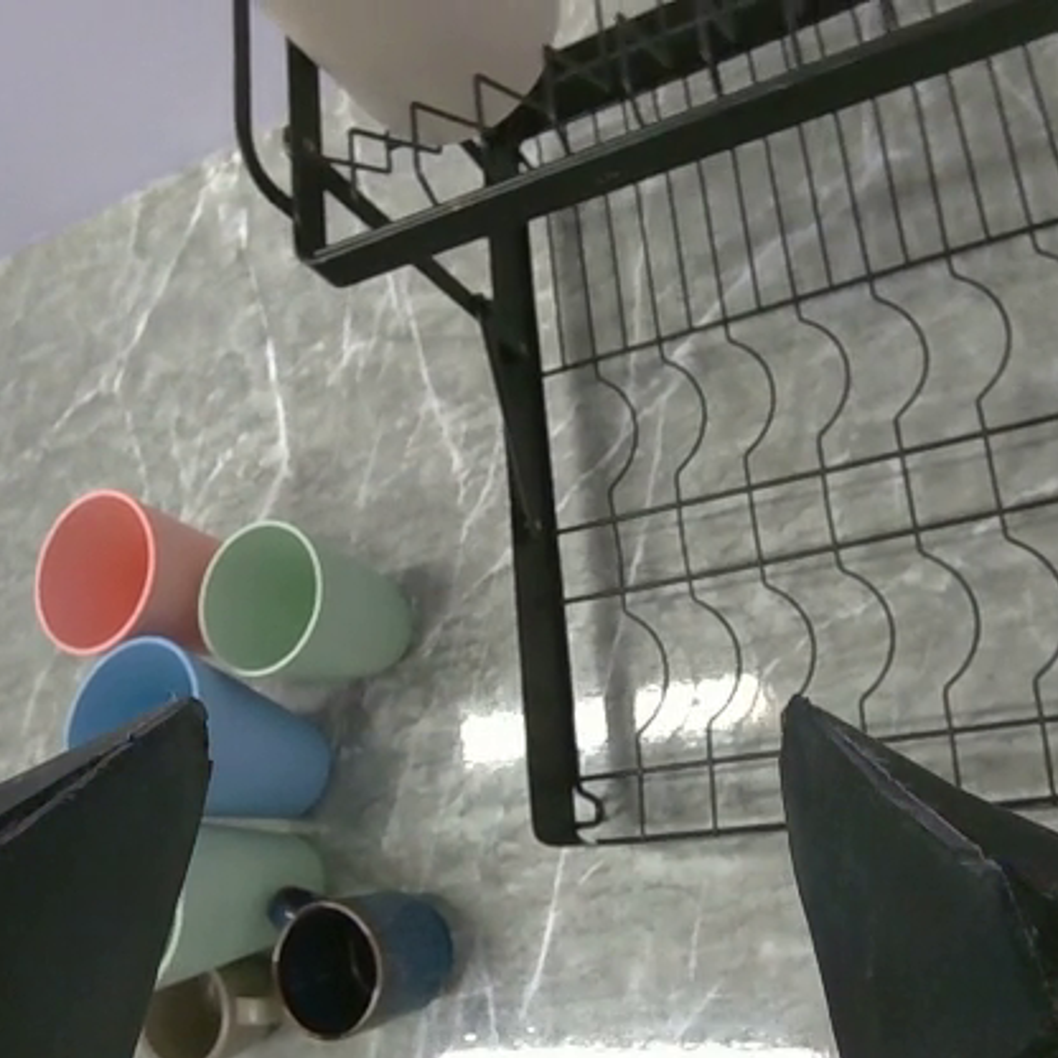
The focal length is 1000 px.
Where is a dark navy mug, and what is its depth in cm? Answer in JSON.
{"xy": [377, 947], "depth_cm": 46.3}
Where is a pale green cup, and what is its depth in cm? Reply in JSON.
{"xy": [258, 621], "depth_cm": 53.0}
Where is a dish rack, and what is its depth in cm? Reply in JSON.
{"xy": [812, 281], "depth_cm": 50.8}
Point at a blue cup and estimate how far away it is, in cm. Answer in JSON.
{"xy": [268, 751], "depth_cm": 52.2}
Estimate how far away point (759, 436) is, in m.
0.505
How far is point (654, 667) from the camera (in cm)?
50.9
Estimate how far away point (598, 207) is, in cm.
57.1
